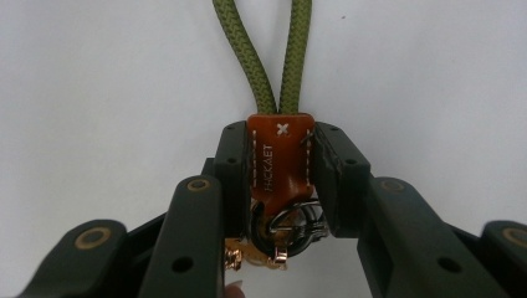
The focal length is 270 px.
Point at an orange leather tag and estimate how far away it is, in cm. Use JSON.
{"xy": [280, 133], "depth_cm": 8.5}
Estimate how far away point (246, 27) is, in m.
0.103
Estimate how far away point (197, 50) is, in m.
0.105
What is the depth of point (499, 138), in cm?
11.4
